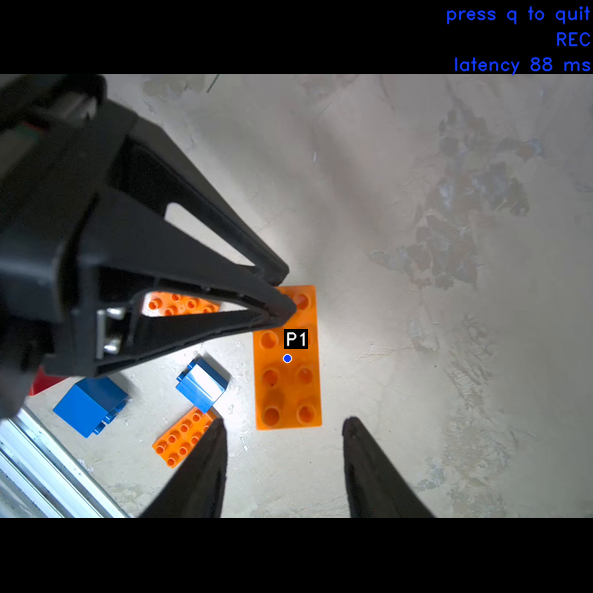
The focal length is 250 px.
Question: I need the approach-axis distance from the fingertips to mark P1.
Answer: 4.2 centimetres

